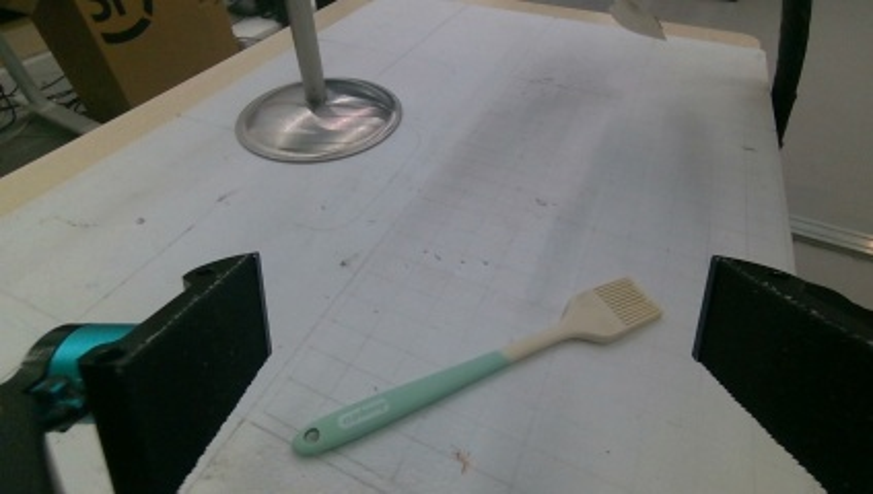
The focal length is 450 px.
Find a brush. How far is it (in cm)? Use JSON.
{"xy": [474, 375], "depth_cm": 22.5}
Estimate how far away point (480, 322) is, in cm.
25.1
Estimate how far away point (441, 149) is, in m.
0.373
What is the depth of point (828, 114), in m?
1.437
